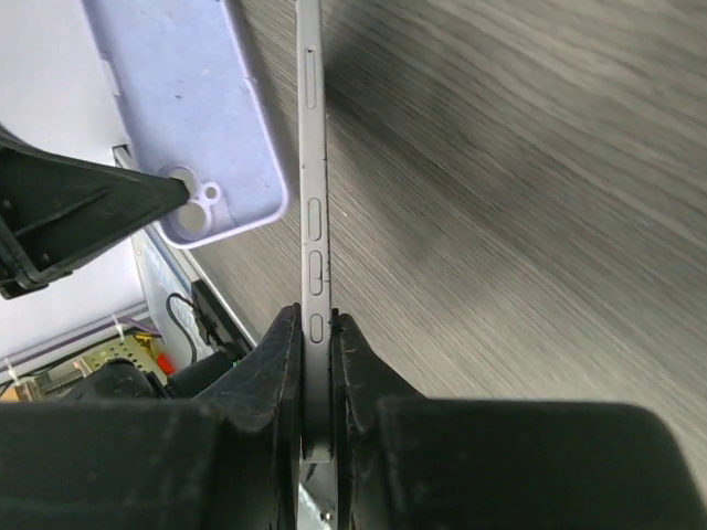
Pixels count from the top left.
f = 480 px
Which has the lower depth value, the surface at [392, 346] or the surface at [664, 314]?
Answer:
The surface at [664, 314]
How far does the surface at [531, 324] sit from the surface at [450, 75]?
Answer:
8.6cm
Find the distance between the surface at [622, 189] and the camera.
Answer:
12.6cm
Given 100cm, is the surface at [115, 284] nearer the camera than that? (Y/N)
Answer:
Y
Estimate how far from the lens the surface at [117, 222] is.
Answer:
23.4cm
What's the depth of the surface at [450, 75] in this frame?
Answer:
15.3cm
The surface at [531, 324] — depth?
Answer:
16.4cm
